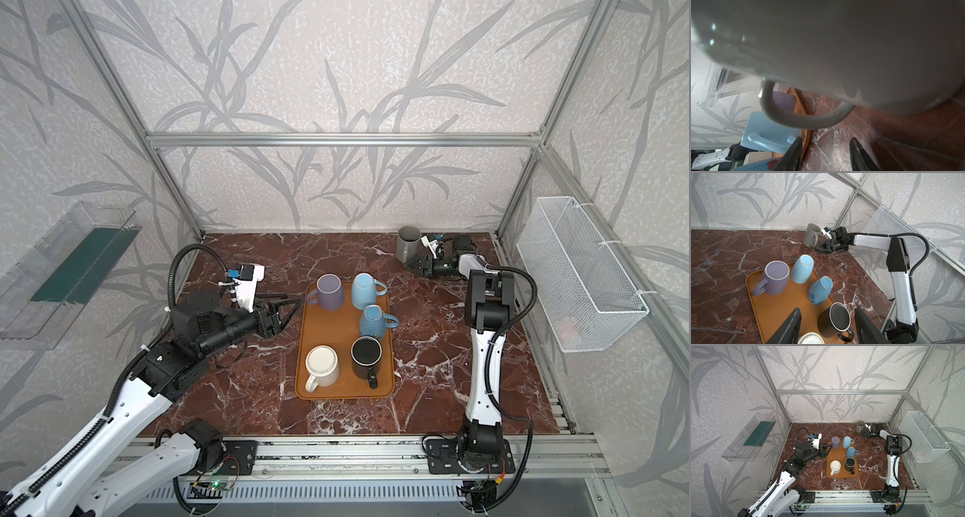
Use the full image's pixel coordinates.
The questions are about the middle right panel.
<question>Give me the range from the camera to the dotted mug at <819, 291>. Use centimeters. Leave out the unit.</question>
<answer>35.5</answer>
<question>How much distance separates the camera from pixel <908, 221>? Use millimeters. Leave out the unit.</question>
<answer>584</answer>
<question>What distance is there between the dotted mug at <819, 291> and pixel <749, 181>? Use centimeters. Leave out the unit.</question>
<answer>50.0</answer>
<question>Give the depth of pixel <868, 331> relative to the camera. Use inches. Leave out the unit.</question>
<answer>2.6</answer>
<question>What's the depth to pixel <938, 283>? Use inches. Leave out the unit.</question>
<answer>21.3</answer>
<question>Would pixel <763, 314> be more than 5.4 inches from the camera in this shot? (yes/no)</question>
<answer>Yes.</answer>
